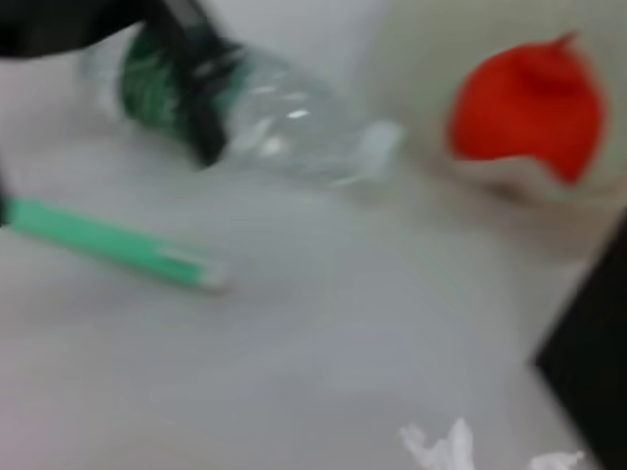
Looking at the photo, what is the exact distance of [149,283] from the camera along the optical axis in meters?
0.38

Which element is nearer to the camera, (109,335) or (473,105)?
(109,335)

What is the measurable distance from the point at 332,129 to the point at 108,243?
0.419ft

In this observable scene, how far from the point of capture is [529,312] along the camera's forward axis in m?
0.40

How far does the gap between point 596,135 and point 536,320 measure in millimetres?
113

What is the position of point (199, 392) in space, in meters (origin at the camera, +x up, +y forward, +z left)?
(-0.069, 0.347, 0.050)

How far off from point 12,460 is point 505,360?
22.2 cm

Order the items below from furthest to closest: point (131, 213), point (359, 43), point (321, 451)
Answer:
point (359, 43)
point (131, 213)
point (321, 451)

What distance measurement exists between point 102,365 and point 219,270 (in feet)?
0.23

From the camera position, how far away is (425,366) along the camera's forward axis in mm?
368

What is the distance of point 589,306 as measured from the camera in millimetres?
324

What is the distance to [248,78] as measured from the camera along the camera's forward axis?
0.41 m

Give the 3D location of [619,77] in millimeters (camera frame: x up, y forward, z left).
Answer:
(104, 509, -202)

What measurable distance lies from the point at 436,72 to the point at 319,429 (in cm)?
25.7

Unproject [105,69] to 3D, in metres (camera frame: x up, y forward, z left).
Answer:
(0.087, 0.414, 0.109)

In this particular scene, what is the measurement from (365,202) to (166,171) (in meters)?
0.11

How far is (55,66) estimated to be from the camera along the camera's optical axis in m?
0.48

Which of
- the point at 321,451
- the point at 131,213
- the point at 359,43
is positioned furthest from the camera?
the point at 359,43

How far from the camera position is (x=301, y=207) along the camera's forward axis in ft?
1.40

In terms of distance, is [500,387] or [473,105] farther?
[473,105]

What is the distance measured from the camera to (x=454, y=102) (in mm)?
486

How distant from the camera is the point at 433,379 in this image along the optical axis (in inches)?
14.35
